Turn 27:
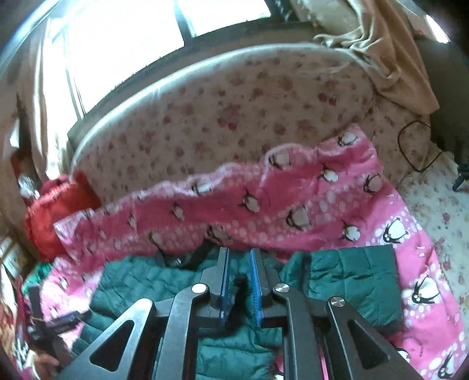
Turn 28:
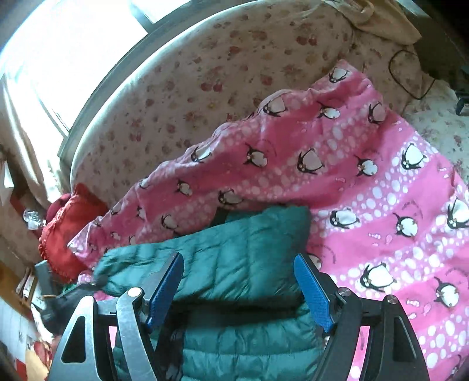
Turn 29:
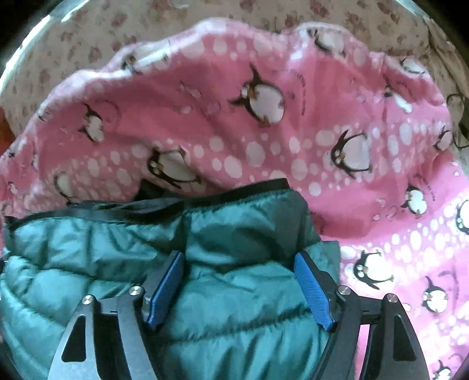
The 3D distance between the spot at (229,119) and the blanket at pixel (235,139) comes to 20 mm.
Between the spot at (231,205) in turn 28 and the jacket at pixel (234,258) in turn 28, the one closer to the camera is the jacket at pixel (234,258) in turn 28.
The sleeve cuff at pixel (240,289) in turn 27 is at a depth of 288 mm.
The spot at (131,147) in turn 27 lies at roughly 474 mm from the camera.
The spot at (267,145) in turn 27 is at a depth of 401 mm.
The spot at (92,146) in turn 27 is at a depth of 522 mm.
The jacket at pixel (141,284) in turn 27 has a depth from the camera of 329 mm.
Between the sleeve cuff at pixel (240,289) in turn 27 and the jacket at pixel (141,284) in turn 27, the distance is 221 mm.
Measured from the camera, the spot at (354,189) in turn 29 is 163 mm away.
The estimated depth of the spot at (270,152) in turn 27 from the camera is 383 mm.
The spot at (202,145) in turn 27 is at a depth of 421 mm.
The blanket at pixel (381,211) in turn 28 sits 240 mm from the camera.
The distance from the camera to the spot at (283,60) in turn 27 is 326 mm.
